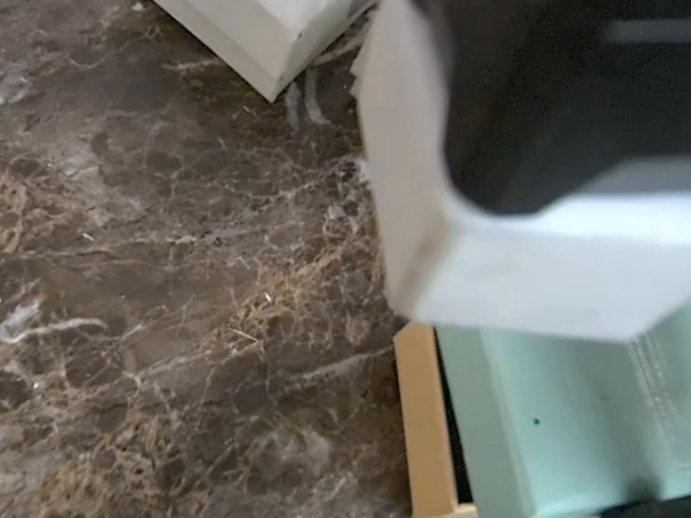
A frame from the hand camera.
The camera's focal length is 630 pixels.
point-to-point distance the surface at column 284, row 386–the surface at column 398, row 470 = 0.04 metres
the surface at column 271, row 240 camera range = 0.20 metres
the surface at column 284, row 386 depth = 0.18 metres
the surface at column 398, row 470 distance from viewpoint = 0.18 metres
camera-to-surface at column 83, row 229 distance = 0.18 metres
